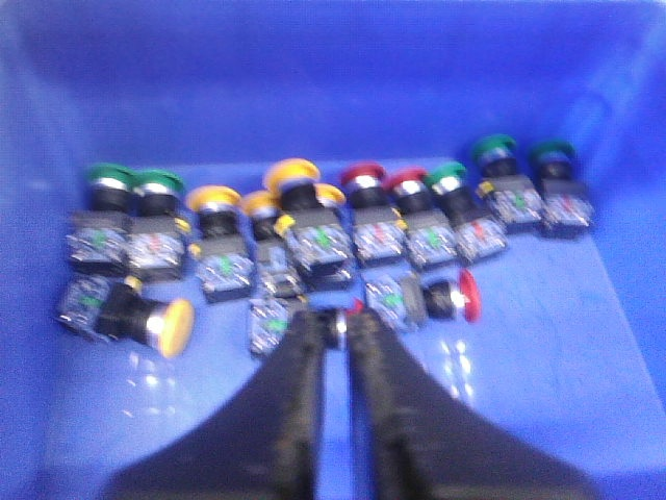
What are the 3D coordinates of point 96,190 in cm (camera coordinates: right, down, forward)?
(-16.7, -2.7, 36.2)

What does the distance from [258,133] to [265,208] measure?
0.205ft

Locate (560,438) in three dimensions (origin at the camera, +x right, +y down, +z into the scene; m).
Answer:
(0.146, 0.135, 0.335)

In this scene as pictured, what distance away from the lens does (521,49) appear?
0.347 metres

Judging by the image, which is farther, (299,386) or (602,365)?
(602,365)

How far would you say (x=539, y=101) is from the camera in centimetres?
39.2

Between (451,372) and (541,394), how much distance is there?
6.2 centimetres

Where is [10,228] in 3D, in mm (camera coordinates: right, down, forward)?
(-172, 0, 277)

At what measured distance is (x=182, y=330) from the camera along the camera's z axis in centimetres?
33.4

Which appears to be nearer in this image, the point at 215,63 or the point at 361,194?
the point at 215,63

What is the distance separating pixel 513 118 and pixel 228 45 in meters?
0.225

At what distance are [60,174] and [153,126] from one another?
69 mm

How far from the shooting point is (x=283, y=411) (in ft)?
0.237

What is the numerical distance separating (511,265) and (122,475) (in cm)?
37.9

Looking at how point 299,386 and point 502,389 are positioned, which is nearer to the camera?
point 299,386

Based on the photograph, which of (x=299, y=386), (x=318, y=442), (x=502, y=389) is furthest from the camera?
(x=502, y=389)

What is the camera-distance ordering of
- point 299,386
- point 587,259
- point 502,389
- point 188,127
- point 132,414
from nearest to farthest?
1. point 299,386
2. point 132,414
3. point 502,389
4. point 188,127
5. point 587,259

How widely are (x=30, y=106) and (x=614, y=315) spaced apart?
41.6cm

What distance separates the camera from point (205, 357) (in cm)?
34.2

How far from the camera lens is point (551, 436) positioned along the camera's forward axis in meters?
0.334

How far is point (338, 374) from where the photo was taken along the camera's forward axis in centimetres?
34.6

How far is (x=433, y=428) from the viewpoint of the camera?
67mm

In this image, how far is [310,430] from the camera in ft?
0.301
